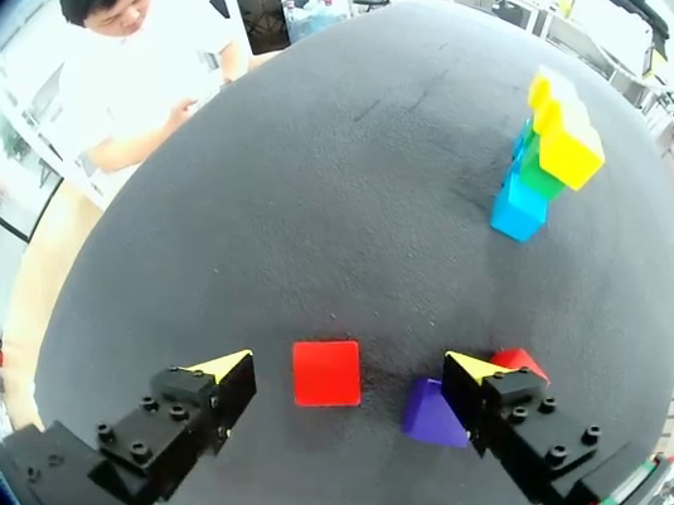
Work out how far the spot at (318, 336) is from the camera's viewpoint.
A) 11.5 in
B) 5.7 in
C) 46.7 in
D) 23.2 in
B
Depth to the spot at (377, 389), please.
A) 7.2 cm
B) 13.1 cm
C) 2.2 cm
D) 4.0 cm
B
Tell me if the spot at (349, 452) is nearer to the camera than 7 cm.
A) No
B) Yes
A
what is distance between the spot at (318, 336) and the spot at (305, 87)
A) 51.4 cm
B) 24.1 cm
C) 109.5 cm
B
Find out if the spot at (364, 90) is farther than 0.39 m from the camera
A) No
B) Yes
A
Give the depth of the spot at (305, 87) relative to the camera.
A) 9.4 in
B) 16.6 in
A
